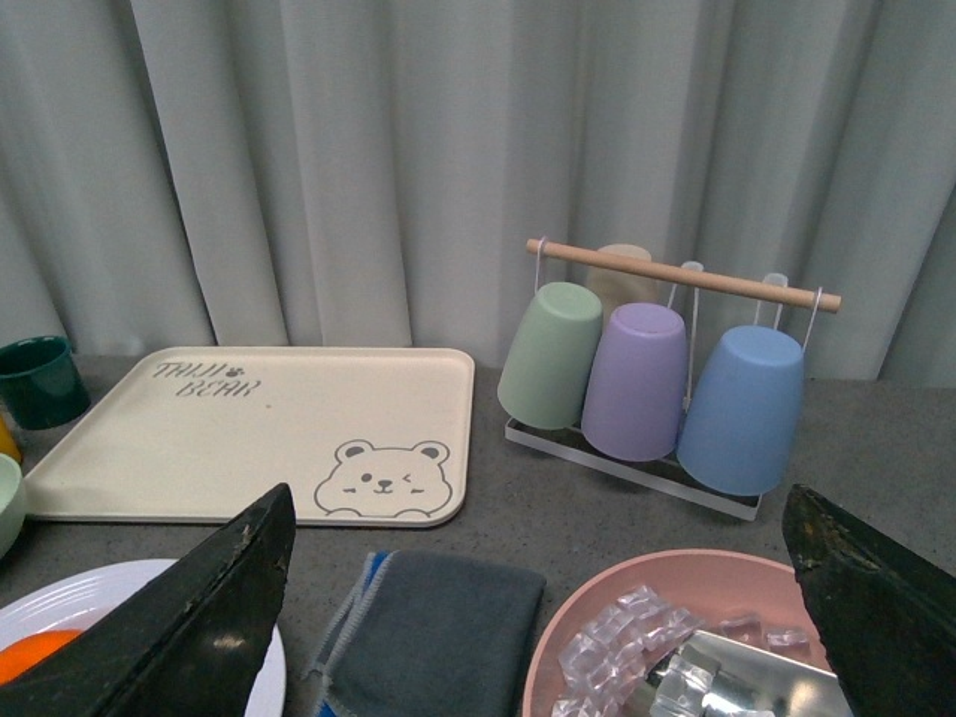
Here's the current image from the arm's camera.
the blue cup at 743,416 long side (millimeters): 121
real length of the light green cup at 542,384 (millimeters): 120
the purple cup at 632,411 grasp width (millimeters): 68
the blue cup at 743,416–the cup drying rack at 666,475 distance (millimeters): 115
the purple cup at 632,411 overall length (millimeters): 121
